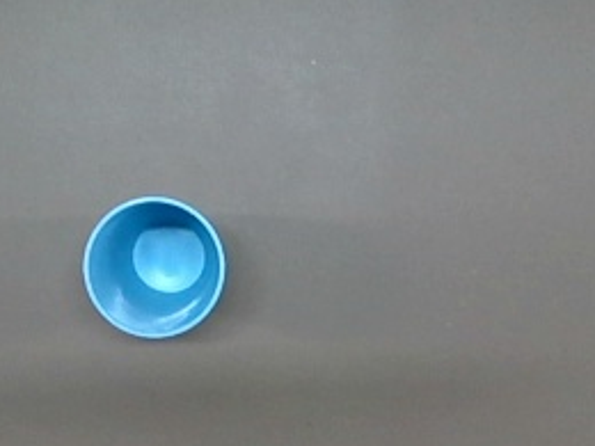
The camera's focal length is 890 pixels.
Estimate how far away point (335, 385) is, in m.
0.617
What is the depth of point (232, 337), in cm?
60.7
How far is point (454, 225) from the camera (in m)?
0.599
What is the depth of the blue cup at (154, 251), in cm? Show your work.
Real size: about 9.0 cm
Edges: (154, 197), (154, 337)
Size in pixels = 337 - 197 = 140 px
Distance = focal length * real size / size in pixels = 890 * 9.0 / 140 = 57.2 cm
